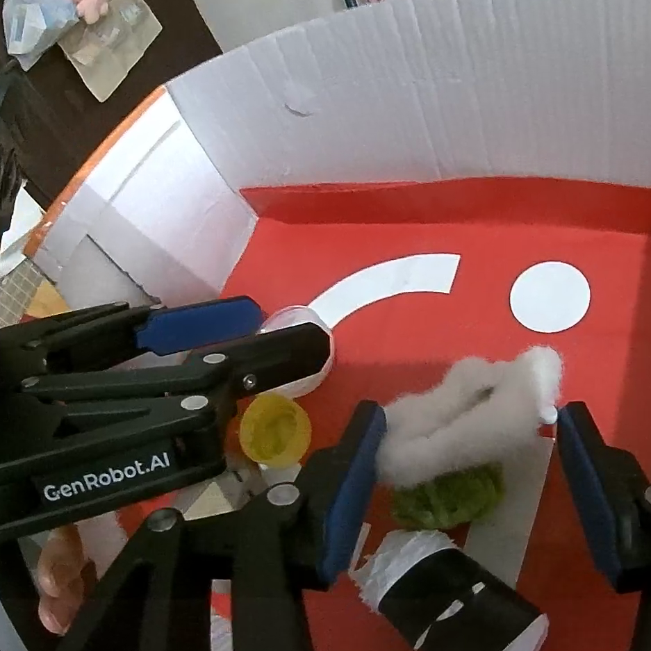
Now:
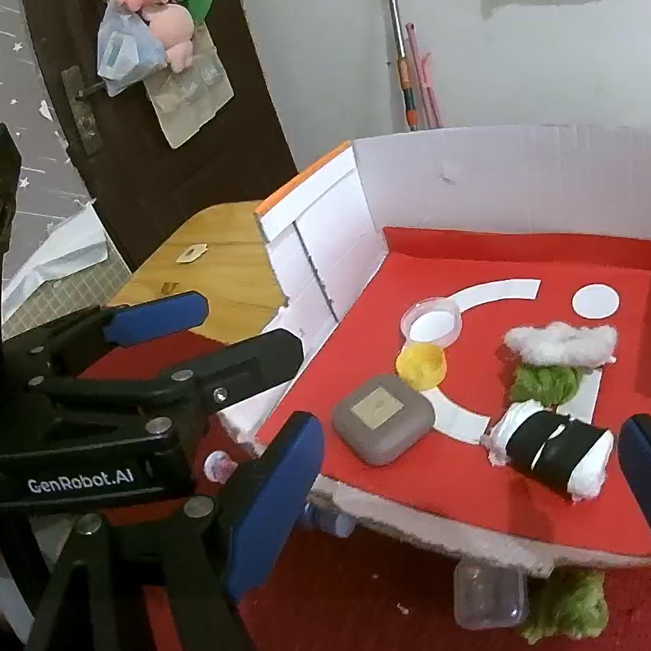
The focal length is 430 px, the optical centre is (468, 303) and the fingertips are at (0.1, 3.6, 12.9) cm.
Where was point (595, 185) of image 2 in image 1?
[537, 91]
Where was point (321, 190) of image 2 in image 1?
[130, 166]
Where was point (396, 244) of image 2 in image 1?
[263, 207]
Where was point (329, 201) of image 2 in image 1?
[148, 176]
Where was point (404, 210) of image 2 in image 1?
[258, 162]
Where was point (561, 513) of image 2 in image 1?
out of view
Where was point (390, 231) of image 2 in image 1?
[249, 193]
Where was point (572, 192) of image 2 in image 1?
[498, 105]
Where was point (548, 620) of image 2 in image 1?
out of view
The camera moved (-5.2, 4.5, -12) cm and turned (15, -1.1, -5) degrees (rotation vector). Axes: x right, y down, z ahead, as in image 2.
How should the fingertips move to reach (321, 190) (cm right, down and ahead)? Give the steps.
Same point in image 1: (130, 166)
Lens distortion: too large to triangulate
Estimated depth ≈ 28.2 cm
Right of the camera ≈ -10.3 cm
Down from the camera ≈ -7.9 cm
Offset = (right, down, depth) - fingertips = (-10.3, -7.9, 28.2) - (0.1, 3.6, 12.9) = (-10.4, -11.5, 15.3) cm
Would the fingertips close on that exact spot? no
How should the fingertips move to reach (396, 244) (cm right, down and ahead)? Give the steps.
Same point in image 1: (263, 207)
Lens distortion: too large to triangulate
Estimated depth ≈ 35.8 cm
Right of the camera = (x - centre x) * depth / focal length = (396 - 468) * 35.8 / 430 = -6.0 cm
Down from the camera = (y - centre y) * depth / focal length = (244 - 303) * 35.8 / 430 = -4.9 cm
Offset = (right, down, depth) - fingertips = (-6.0, -4.9, 35.8) - (0.1, 3.6, 12.9) = (-6.1, -8.5, 22.9) cm
Would the fingertips close on that exact spot? no
